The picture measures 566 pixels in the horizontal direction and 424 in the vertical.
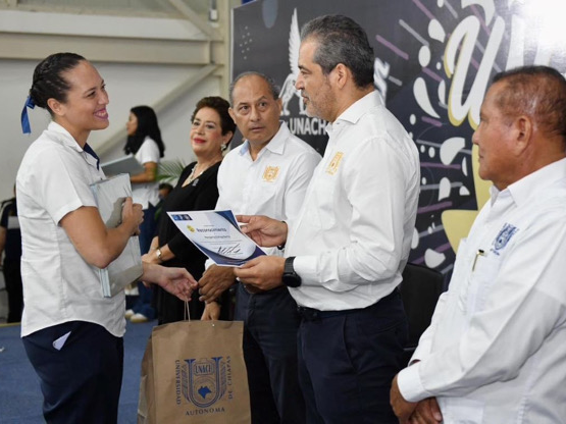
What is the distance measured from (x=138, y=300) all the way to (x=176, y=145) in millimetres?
2420

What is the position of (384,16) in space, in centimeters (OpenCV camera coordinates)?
(51, -98, 383)

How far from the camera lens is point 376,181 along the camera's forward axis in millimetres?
1977

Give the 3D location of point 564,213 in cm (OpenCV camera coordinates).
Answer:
(55, 0, 150)

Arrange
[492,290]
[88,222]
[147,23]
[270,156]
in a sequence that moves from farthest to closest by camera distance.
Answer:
1. [147,23]
2. [270,156]
3. [88,222]
4. [492,290]

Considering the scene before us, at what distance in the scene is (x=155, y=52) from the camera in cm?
846

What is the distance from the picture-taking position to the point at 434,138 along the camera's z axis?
3.57m

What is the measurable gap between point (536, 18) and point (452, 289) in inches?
65.3

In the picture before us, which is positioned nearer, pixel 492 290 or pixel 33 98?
pixel 492 290

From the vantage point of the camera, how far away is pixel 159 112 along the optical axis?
8585mm

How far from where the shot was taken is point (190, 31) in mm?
8599

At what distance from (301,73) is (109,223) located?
0.71m

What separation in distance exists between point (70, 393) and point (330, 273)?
31.6 inches

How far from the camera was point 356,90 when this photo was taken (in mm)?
2183

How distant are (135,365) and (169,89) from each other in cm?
424

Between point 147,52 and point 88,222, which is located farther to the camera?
point 147,52

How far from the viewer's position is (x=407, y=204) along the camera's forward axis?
83.4 inches

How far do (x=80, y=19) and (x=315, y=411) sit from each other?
6677mm

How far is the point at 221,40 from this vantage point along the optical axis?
8761 millimetres

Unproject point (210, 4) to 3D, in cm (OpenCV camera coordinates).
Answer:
(-83, -238, 875)

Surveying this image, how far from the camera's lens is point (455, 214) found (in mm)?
3450

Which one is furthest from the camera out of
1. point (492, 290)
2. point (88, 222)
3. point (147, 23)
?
point (147, 23)

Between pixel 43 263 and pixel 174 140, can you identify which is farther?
pixel 174 140
